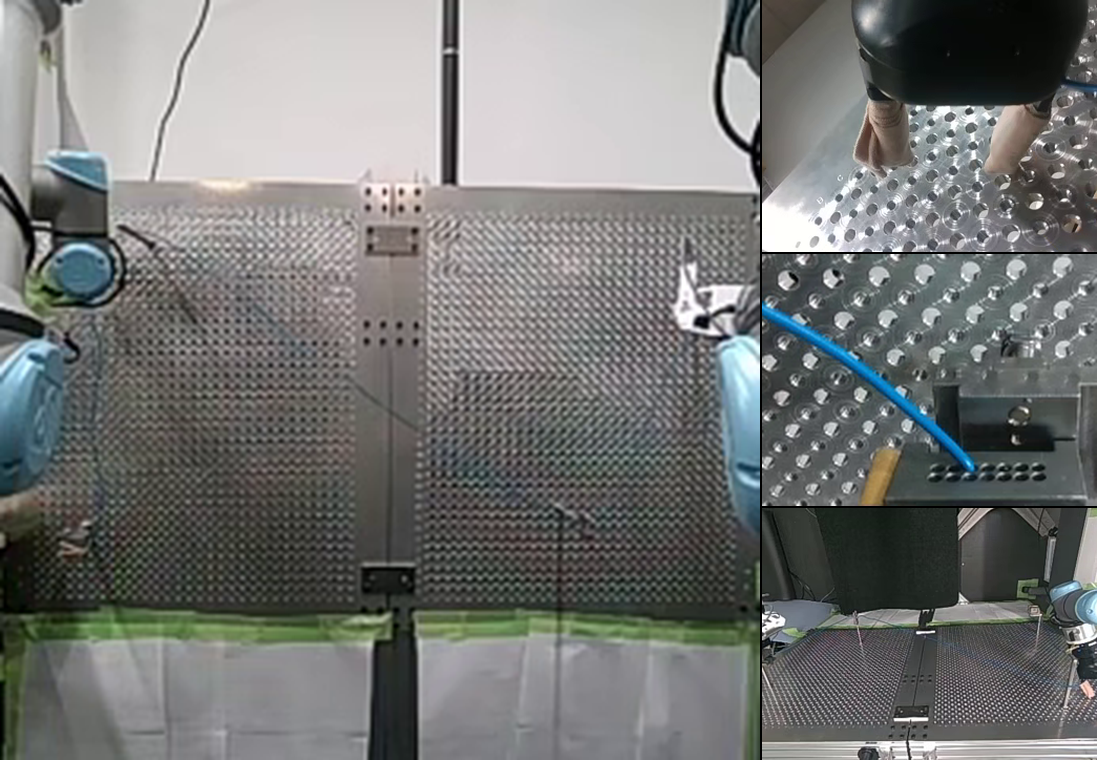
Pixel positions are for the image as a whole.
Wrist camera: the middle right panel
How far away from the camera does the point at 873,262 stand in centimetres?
24.1

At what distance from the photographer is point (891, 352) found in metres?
0.263

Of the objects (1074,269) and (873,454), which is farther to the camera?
(873,454)

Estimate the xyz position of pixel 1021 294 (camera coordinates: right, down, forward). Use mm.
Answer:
(41, -38, 238)

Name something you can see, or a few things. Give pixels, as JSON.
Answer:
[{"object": "holder", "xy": [1019, 403]}, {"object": "blue cable", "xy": [809, 338]}]

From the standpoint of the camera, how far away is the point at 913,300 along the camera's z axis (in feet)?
0.813

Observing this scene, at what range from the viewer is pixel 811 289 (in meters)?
0.252

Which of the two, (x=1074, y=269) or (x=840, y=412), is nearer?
(x=1074, y=269)

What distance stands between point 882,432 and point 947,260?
0.325 feet

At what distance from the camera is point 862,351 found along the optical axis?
0.870 ft

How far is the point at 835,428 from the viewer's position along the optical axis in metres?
0.290

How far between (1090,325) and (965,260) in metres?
0.063

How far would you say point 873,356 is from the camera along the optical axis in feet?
0.871

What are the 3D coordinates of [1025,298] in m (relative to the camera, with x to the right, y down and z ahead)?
(0.042, -0.036, 0.238)

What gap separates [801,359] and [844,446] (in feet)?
0.175

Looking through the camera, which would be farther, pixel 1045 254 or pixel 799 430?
pixel 799 430

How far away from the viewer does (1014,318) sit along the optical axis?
0.244m

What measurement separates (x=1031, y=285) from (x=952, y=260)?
3.5 centimetres
